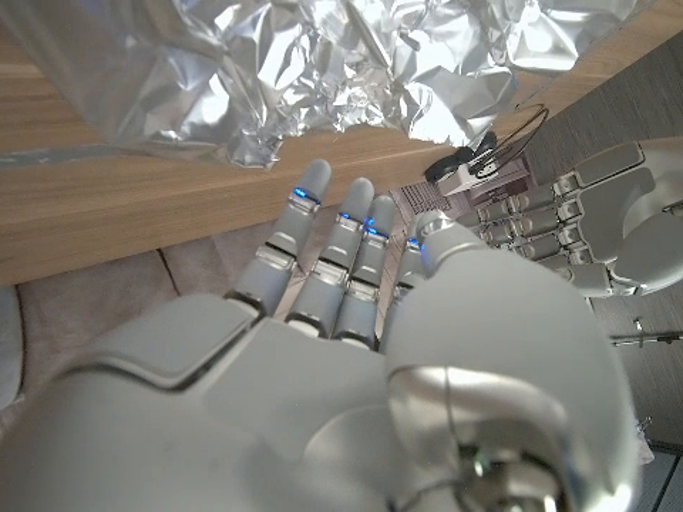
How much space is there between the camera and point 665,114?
1.241m

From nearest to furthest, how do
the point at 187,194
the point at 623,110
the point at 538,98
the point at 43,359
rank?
the point at 187,194 < the point at 43,359 < the point at 538,98 < the point at 623,110

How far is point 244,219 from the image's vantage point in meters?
0.517

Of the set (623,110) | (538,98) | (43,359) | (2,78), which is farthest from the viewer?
(623,110)

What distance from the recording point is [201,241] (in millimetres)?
529

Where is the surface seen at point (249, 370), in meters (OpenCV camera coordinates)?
(-0.018, 0.021, 0.064)

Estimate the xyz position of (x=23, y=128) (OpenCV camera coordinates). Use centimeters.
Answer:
(-19.1, -7.1, 21.6)

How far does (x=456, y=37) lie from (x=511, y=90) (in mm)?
62

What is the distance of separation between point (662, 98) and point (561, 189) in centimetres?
162.4

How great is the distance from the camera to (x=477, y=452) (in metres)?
0.048

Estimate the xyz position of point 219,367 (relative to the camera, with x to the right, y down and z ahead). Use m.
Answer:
(-0.023, 0.020, 0.063)

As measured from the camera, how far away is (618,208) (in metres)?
0.234

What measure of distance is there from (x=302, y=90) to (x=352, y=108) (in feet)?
0.128

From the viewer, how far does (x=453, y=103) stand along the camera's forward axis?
21.4cm

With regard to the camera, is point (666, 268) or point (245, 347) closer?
point (245, 347)

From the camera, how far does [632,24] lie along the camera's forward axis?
1.241ft

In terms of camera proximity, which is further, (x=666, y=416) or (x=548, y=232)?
(x=666, y=416)

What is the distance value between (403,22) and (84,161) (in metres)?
0.249

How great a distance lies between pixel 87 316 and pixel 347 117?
0.451 m

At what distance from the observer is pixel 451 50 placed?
0.577ft

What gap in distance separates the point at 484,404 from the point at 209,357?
0.051m

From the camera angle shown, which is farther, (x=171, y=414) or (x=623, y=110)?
(x=623, y=110)

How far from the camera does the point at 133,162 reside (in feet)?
0.932
